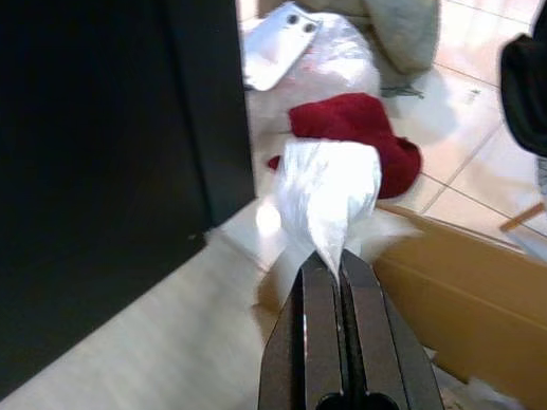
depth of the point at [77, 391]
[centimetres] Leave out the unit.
74.8

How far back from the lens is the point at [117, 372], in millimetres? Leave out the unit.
766

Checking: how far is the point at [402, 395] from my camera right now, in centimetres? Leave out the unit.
6.7

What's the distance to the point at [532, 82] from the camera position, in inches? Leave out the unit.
23.8

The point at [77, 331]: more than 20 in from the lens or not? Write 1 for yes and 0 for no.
1

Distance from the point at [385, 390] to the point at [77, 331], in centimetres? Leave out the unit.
84.4

